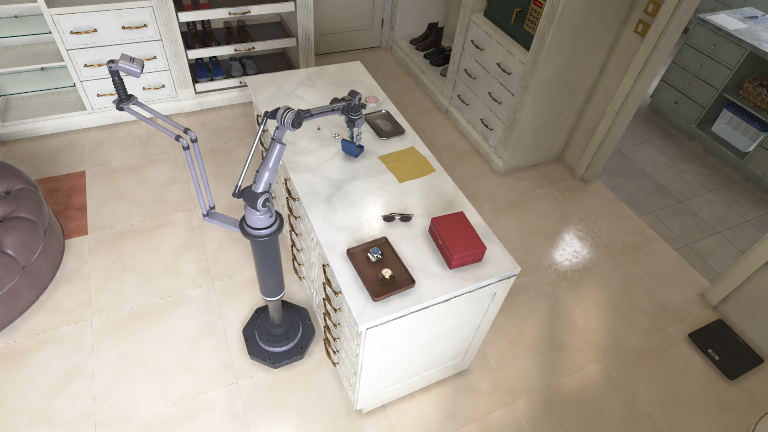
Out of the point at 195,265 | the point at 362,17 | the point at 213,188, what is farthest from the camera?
the point at 362,17

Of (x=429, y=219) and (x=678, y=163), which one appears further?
(x=678, y=163)

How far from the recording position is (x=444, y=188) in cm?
199.4

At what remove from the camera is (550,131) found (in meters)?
3.382

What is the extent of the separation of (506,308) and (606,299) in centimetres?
65.1

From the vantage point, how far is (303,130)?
2.183 metres

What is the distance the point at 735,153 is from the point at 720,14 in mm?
1161

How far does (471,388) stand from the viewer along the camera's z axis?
2.320m

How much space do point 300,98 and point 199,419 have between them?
1631mm

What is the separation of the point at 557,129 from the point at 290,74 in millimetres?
2028

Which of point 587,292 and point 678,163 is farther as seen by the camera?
point 678,163

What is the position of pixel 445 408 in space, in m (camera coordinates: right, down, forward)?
(0.303, 0.949, 2.239)

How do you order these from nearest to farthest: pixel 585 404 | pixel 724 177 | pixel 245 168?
1. pixel 245 168
2. pixel 585 404
3. pixel 724 177

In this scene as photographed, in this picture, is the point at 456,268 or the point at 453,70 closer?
the point at 456,268

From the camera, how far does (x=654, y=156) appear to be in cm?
382.6

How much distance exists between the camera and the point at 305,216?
1.986 meters

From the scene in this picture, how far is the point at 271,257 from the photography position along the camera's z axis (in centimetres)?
185.1

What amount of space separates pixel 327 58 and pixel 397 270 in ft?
10.930

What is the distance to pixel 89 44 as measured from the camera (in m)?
3.054

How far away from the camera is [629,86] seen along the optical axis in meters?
2.933

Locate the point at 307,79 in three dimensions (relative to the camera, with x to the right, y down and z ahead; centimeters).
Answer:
(-42.0, -74.9, 249.3)

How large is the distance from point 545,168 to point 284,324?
7.830 feet

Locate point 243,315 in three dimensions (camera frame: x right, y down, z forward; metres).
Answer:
(-0.768, 0.544, 2.483)
